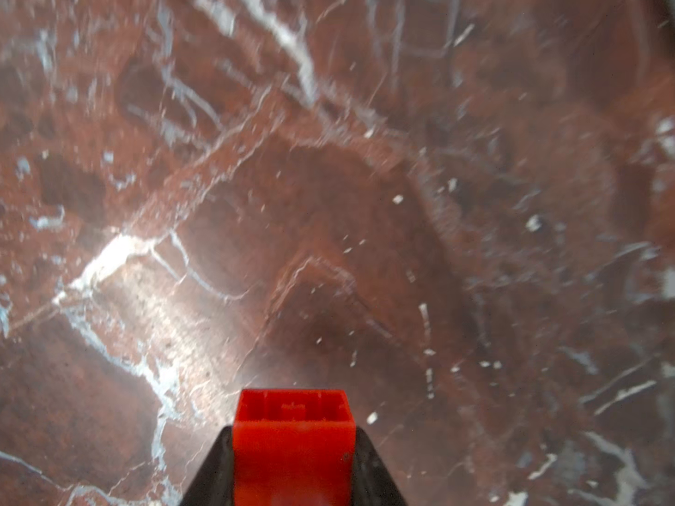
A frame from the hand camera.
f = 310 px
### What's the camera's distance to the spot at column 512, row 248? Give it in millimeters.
162 mm

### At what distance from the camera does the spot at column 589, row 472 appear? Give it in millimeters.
174 mm

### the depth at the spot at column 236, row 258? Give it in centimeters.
13.9 cm

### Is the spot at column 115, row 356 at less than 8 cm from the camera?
no

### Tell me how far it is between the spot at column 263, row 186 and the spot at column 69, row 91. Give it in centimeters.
9.4 cm

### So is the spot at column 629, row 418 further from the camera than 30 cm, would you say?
no

